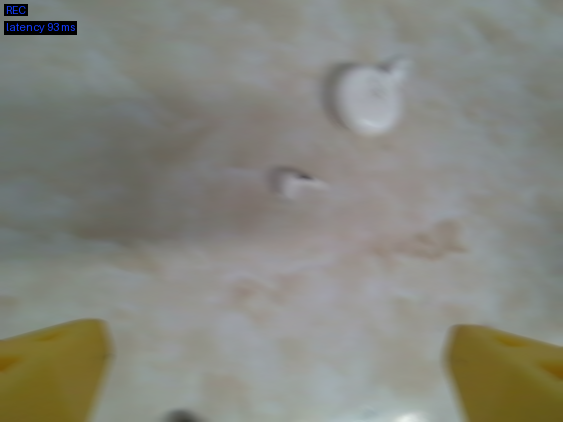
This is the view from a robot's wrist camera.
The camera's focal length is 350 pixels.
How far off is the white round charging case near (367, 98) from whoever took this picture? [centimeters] 22.9 cm
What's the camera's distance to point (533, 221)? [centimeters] 27.6 cm
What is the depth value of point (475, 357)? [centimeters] 8.2 cm
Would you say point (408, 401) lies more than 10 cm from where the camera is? yes
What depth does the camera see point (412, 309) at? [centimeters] 23.4 cm
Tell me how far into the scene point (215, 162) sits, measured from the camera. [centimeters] 21.5 cm
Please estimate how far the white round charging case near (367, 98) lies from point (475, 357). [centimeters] 18.5 cm
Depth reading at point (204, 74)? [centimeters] 22.3 cm
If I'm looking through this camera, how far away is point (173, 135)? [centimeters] 21.1 cm
